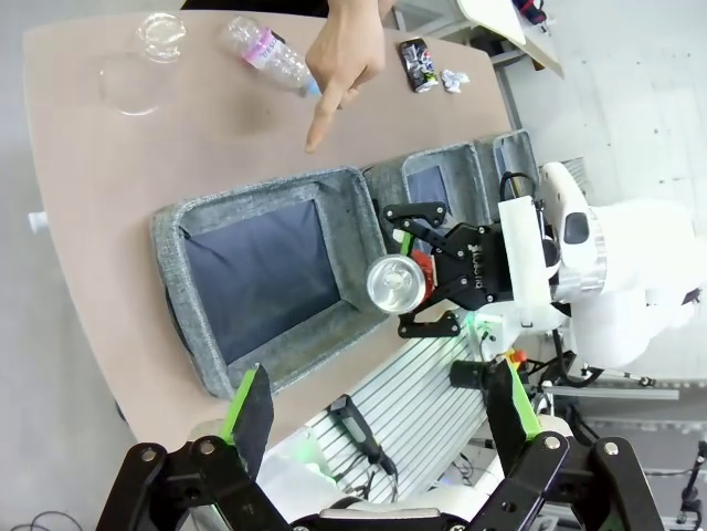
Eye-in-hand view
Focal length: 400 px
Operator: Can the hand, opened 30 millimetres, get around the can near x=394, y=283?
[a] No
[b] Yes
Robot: a
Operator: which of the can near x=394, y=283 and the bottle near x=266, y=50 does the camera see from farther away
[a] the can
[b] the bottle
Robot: b
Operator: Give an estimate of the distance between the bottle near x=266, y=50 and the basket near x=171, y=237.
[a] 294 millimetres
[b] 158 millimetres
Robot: a
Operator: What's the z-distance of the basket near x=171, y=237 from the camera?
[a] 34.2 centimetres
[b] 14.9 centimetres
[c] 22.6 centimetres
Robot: a
